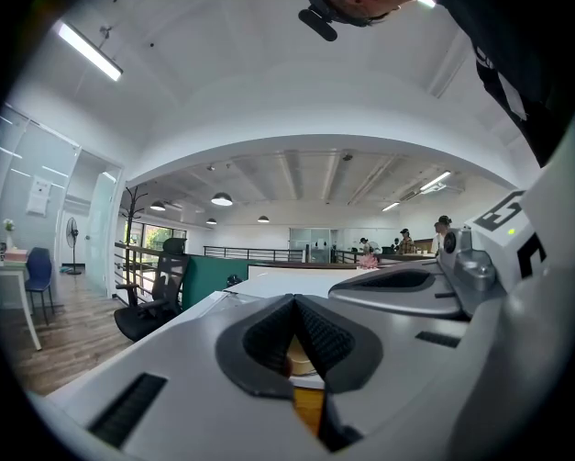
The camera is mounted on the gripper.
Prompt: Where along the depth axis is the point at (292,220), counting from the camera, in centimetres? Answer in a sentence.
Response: Relative to the camera, the point at (292,220) sits at a depth of 522.6 centimetres.

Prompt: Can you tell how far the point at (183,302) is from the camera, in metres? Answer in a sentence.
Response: The estimated depth of the point at (183,302) from the camera is 0.958 metres.

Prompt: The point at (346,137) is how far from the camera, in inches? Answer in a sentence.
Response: Measured from the camera, the point at (346,137) is 42.4 inches away.

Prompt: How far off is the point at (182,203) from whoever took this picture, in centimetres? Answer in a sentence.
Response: The depth of the point at (182,203) is 435.3 centimetres.

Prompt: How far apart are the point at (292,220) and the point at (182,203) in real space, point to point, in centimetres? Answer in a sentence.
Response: Between the point at (292,220) and the point at (182,203), the distance is 419.6 centimetres.

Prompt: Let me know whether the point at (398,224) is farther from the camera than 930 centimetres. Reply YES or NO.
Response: NO.

